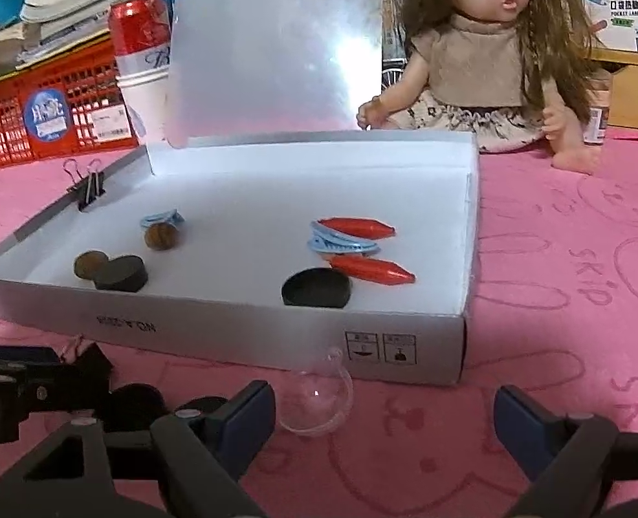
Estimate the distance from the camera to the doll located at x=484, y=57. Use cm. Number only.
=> 37.5
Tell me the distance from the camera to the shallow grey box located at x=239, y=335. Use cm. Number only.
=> 19.4
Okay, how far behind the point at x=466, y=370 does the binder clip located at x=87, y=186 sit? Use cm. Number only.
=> 17.3
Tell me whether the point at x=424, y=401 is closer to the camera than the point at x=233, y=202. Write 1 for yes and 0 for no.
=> 1
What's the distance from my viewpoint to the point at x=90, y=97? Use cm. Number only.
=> 55.9
